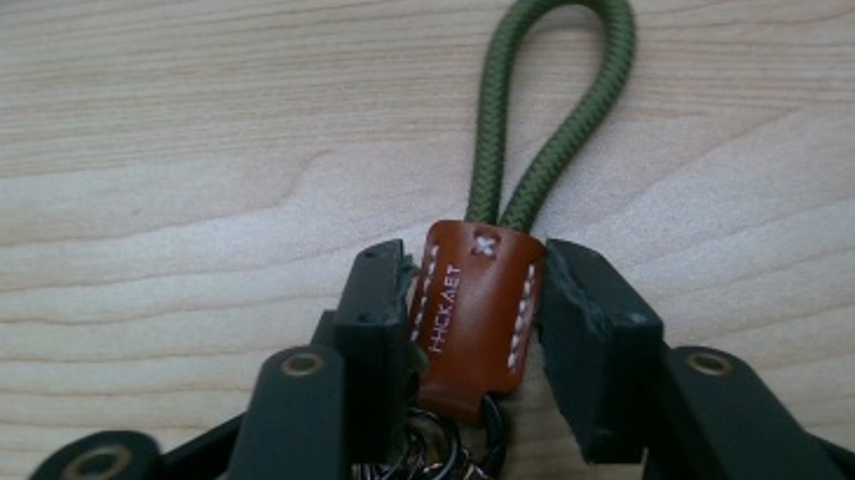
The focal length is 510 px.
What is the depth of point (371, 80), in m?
0.129
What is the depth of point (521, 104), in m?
0.123
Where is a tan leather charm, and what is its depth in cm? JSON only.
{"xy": [474, 298], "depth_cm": 8.7}
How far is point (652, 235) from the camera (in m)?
0.113
